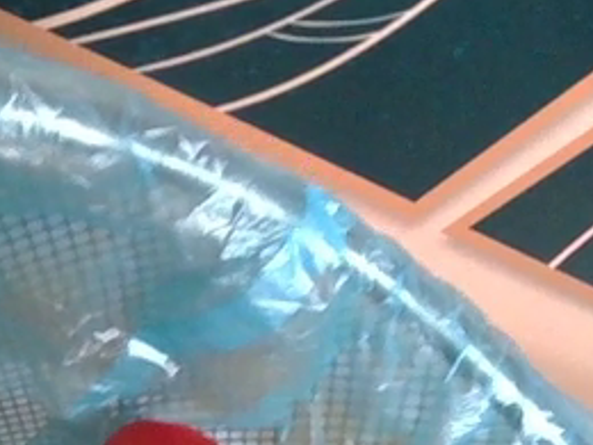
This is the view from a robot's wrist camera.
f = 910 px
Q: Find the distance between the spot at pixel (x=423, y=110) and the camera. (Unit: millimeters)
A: I'd say 461mm.
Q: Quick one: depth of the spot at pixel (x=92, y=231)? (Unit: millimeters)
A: Estimated at 138mm.
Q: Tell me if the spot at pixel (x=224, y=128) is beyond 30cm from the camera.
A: yes
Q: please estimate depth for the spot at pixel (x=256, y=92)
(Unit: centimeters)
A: Looks like 43.9cm.
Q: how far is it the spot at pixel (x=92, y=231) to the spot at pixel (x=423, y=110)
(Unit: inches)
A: About 13.4in.
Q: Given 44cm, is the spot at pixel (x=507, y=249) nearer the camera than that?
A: no
